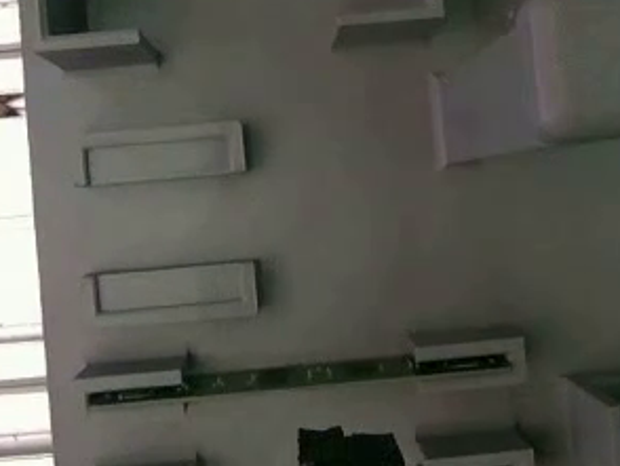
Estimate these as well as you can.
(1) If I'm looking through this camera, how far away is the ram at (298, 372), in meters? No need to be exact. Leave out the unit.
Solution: 0.29
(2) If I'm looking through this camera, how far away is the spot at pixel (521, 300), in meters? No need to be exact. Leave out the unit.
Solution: 0.30
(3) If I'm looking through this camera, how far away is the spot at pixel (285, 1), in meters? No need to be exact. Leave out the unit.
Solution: 0.29
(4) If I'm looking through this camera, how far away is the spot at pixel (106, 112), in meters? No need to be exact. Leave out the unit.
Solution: 0.29
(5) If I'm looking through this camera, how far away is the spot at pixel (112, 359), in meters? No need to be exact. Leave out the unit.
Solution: 0.29
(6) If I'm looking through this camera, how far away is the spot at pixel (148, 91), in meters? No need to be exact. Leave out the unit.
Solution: 0.29
